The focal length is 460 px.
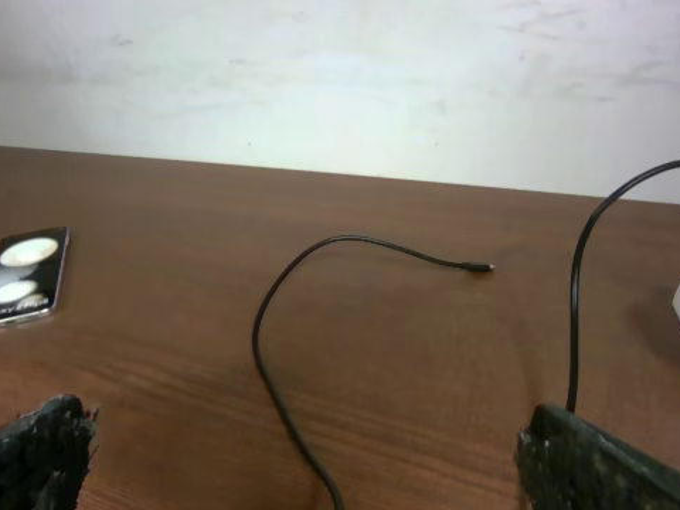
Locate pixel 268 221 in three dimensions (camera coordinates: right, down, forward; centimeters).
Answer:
(-8.3, -3.9, 52.9)

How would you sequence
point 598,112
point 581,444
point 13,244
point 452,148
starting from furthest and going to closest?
point 452,148, point 598,112, point 13,244, point 581,444

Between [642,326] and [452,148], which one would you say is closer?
[642,326]

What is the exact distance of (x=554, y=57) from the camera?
51.2 centimetres

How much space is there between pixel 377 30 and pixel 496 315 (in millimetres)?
364

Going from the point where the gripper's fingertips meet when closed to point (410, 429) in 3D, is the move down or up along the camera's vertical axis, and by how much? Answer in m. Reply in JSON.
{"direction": "down", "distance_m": 0.073}

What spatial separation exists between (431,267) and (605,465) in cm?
37.5

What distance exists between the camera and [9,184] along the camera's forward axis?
0.646 metres

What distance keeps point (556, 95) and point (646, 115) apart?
9.5 centimetres

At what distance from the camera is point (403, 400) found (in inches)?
12.10

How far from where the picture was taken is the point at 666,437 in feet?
0.930

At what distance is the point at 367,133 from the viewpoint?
61.1 cm

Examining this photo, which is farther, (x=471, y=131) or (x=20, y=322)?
(x=471, y=131)

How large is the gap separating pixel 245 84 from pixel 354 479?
0.529m

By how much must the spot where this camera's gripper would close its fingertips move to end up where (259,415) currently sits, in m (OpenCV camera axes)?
(-0.046, 0.070, 0.201)

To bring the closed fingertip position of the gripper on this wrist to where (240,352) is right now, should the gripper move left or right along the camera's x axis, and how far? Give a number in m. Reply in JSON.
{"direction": "left", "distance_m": 0.070}

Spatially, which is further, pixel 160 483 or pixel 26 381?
pixel 26 381

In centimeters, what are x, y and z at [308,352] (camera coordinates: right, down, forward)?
(-2.4, 7.3, 34.6)

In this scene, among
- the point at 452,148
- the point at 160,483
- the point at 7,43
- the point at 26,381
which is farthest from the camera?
the point at 7,43

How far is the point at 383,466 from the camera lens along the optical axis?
0.872 feet

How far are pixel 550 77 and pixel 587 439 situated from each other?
1.754 ft

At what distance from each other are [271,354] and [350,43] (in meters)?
0.402

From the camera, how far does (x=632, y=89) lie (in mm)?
508

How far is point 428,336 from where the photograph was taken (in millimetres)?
360

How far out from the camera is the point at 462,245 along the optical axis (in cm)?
47.6

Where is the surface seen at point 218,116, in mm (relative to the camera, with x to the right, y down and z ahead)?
(-176, -201, 657)

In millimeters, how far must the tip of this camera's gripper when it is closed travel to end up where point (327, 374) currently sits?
237
